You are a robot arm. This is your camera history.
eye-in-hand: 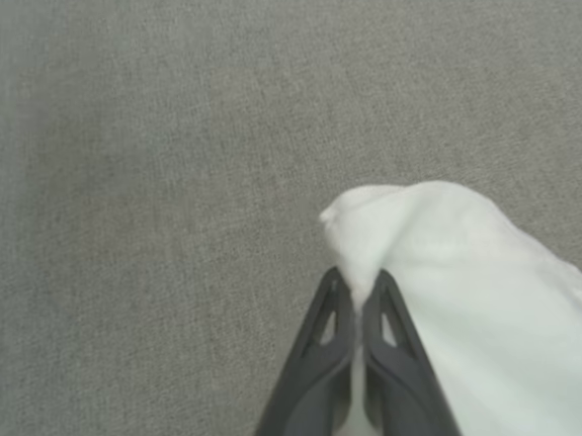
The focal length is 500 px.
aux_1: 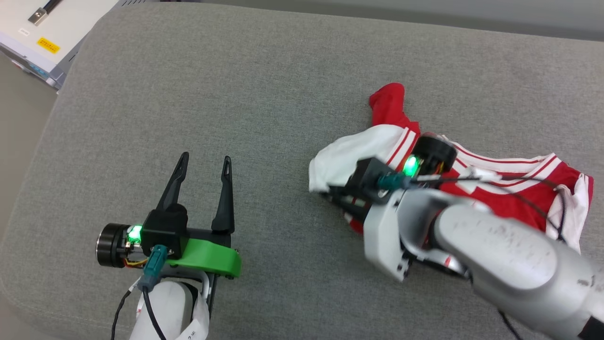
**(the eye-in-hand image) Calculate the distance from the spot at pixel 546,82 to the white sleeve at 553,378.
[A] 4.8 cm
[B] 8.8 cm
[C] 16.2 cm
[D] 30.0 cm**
[C]

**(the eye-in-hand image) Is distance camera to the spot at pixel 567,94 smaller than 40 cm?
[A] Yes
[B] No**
[A]

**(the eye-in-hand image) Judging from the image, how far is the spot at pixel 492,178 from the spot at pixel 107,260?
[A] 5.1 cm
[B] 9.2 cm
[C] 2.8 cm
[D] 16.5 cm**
[D]

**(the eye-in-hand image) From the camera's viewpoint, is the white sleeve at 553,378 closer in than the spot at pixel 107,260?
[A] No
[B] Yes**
[B]

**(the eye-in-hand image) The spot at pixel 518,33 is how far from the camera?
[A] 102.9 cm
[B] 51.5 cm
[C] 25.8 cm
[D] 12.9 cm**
[C]

